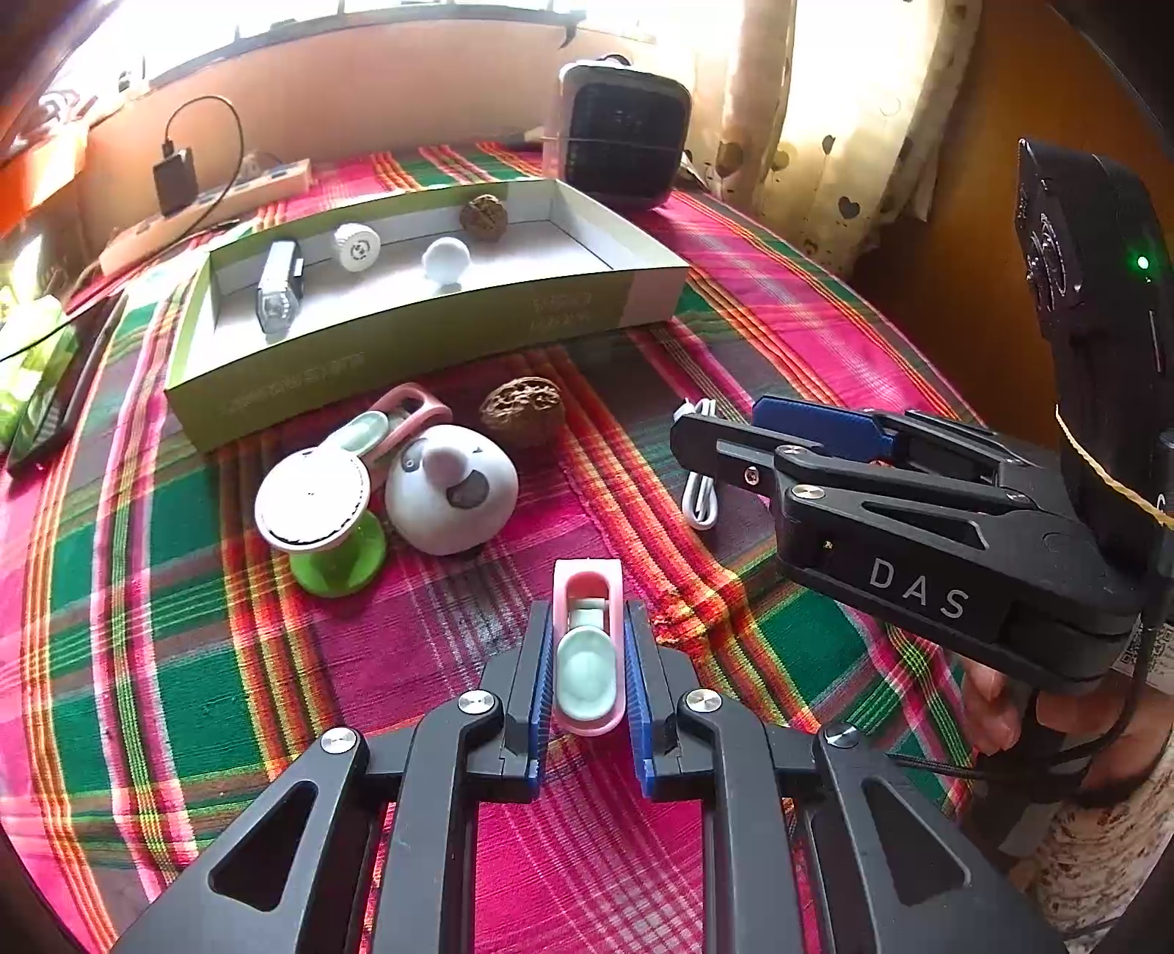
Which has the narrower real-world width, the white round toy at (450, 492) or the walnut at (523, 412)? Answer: The walnut
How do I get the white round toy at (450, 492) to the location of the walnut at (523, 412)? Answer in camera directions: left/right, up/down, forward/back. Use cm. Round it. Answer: 2 centimeters right / 3 centimeters up / 2 centimeters forward
